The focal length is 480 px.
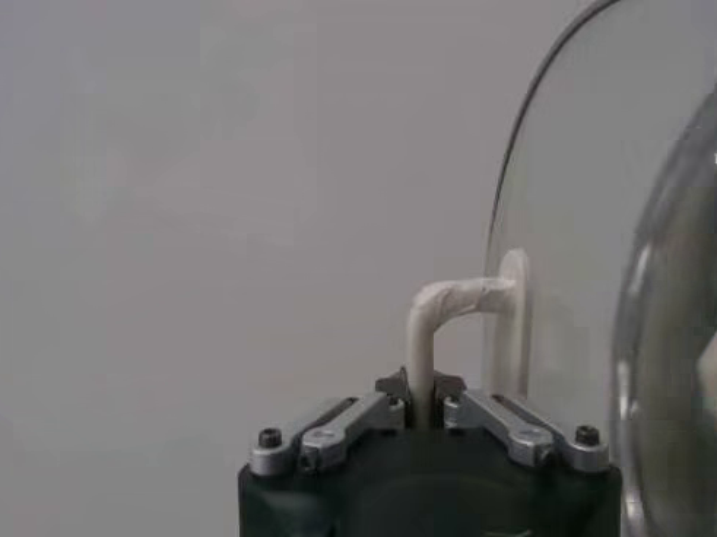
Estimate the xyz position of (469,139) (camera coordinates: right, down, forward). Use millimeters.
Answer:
(130, -150, 558)

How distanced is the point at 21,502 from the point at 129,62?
516mm

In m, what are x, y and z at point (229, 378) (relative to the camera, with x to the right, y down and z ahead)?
(-0.138, 0.119, 0.527)

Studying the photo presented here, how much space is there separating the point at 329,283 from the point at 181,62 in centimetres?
33.2

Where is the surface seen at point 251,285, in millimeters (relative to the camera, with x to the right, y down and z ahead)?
(-117, 19, 541)

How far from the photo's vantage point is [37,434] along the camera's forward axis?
0.546m

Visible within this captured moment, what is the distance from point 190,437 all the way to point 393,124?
41.7 cm

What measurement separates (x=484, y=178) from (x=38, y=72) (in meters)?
0.546

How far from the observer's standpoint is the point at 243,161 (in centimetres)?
57.3

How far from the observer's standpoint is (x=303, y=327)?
52.4 cm

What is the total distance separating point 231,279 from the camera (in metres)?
0.545

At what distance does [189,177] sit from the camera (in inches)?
22.80

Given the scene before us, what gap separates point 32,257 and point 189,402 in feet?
0.818

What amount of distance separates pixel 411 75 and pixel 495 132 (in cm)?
12.3

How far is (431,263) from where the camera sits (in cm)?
53.7

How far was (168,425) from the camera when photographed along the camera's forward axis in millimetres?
529

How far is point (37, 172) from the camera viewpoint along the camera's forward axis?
0.584 metres

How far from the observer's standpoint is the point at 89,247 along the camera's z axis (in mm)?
573
